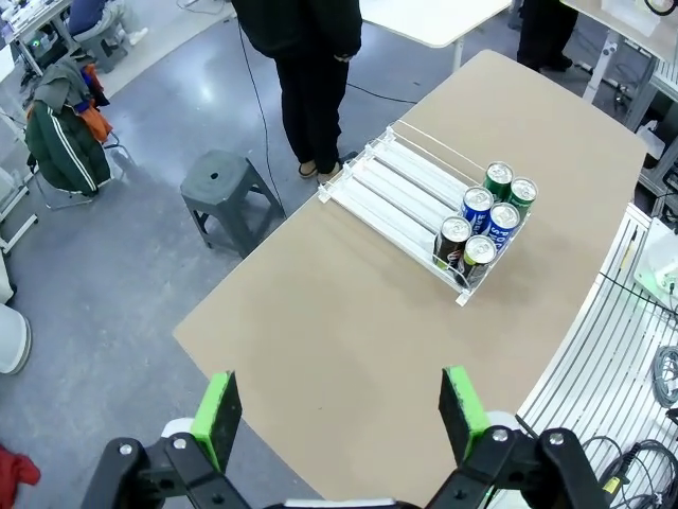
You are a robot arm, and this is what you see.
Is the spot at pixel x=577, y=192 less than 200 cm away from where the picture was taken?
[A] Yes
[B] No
[A]

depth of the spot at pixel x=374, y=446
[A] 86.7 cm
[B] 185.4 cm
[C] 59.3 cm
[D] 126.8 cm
[C]

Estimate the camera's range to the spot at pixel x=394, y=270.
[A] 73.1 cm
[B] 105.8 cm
[A]

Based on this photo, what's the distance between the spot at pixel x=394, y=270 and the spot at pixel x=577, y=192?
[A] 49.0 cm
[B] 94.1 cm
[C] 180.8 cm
[A]

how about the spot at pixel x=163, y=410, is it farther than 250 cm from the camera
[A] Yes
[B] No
[B]

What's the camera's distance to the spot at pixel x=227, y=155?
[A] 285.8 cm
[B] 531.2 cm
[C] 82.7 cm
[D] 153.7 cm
[D]

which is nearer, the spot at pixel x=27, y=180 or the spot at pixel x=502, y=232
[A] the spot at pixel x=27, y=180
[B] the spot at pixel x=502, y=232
[B]

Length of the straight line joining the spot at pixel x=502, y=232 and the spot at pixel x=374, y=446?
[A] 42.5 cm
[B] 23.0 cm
[A]

